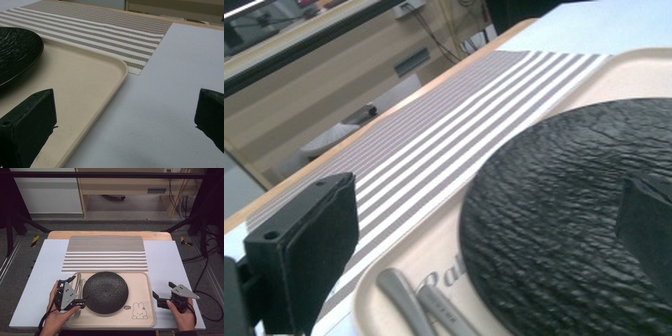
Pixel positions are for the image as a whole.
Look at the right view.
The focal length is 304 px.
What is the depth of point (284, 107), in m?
1.269
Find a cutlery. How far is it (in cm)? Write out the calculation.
Location: (416, 305)
Edge pixels: (397, 310), (416, 298)
Span in the image = √((416 − 397)² + (310 − 298)²) = 22 px
Real span ≈ 1.4 cm
Depth = focal length × real span ÷ span in the image = 304 × 1.4 ÷ 22 = 19.3 cm
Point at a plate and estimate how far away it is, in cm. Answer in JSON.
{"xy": [591, 173], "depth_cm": 21.1}
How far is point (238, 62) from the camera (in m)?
1.064
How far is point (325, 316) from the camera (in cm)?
22.1
